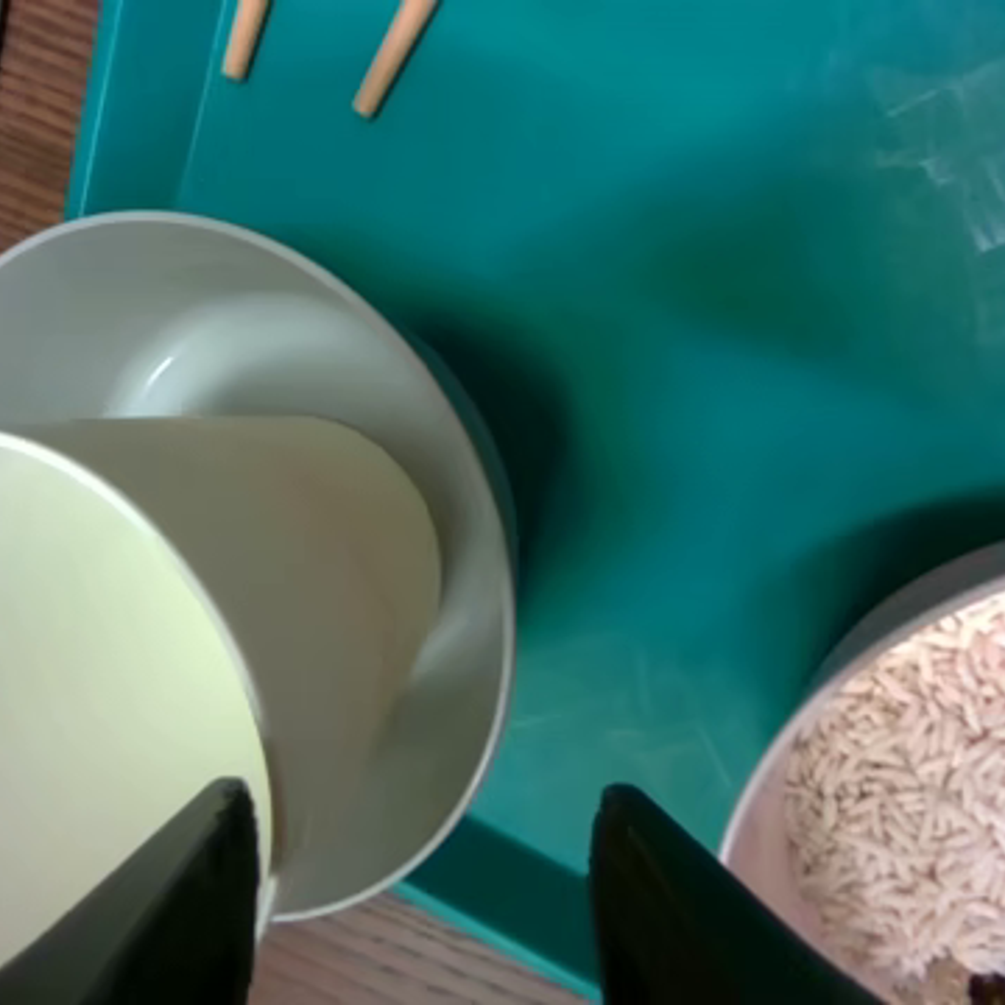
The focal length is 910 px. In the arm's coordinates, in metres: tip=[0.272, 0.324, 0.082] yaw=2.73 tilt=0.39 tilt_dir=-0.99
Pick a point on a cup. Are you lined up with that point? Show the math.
Cup: at (113, 601)
Spot straight below the gripper: (508, 683)
Gap right in the picture ≈ -0.062 m
Gap up in the picture ≈ 0.008 m
Picture right, in the arm's axes = (cos(yaw), sin(yaw)) = (cos(2.73), sin(2.73)) = (-0.916, 0.400)
Picture up, in the arm's axes = (-sin(yaw), cos(yaw)) = (-0.400, -0.916)
Move = gap right * picture right + gap up * picture up = -0.062 * (-0.916, 0.400) + 0.008 * (-0.400, -0.916) = (0.054, -0.032) m
Target = tip + move = (0.272, 0.324) + (0.054, -0.032) = (0.326, 0.292) m
Length of the move = sqrt(0.054^2 + (-0.032)^2) = 0.063 m
Lined up (within 0.02 m)? 0.063 >= 0.02, so no
